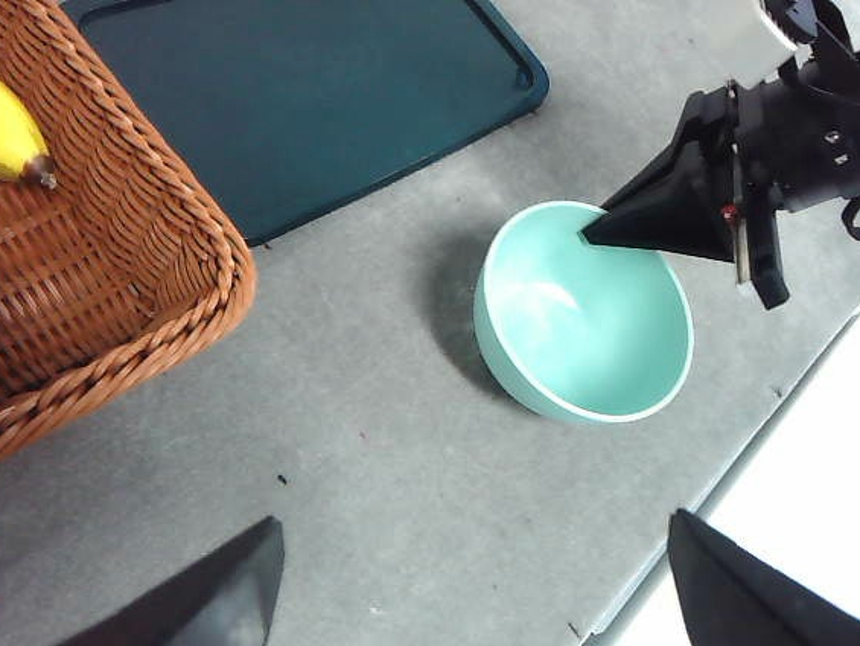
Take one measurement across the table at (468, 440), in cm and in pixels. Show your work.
Physical size ≈ 25.3 cm
Edges: (280, 238), (614, 597)
Size in the image = √((614 − 280)² + (597 − 238)²) = 490 px
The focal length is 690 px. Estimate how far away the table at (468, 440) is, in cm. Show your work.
Distance = focal length × physical size / size in the image = 690 × 25.3 / 490 = 35.6 cm
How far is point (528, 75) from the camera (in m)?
0.473
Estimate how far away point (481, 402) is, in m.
0.369
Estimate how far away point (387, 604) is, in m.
0.312
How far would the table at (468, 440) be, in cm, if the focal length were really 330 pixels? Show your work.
Distance = focal length × physical size / size in the image = 330 × 25.3 / 490 = 17.0 cm
